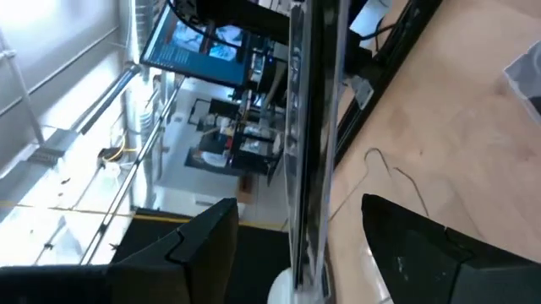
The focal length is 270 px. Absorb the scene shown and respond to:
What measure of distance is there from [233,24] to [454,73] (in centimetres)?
34.9

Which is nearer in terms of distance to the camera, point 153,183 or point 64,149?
point 64,149

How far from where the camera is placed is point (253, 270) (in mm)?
2073

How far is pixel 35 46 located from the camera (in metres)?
2.513

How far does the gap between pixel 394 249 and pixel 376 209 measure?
0.048ft

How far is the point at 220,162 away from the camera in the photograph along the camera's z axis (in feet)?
14.593

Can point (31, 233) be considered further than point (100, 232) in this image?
No

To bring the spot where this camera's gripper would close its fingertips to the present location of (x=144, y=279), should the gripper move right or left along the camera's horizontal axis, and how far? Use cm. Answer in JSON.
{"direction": "left", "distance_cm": 3.1}

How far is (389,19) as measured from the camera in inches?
22.01

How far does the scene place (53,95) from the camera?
9.316 ft

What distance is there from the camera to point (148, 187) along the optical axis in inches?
174.16

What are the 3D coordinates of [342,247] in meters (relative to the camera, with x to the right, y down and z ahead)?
(0.147, 0.194, 0.572)

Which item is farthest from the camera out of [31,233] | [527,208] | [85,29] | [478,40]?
[85,29]

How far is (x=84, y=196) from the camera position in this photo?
11.151 feet

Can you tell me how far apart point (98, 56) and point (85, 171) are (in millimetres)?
1425

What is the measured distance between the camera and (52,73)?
276.2 cm

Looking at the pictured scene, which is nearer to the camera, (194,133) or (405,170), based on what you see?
(405,170)

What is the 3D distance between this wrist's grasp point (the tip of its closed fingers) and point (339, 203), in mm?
555

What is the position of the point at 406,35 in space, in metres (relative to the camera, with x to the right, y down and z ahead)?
(0.241, -0.216, 0.490)

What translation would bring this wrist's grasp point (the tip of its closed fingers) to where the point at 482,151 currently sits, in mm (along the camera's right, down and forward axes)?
(234, -23, 206)

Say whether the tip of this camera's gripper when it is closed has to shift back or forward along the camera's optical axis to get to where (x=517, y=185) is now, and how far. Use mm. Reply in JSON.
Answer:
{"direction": "forward", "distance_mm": 161}

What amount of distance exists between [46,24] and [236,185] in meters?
3.145

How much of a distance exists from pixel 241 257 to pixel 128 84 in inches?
123.10

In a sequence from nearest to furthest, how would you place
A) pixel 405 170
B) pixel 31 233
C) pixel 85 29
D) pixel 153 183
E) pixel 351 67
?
1. pixel 405 170
2. pixel 351 67
3. pixel 31 233
4. pixel 85 29
5. pixel 153 183

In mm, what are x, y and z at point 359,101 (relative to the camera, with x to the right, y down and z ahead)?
(190, -117, 599)

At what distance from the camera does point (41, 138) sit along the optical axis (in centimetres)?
272.9

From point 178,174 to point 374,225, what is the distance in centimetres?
473.0
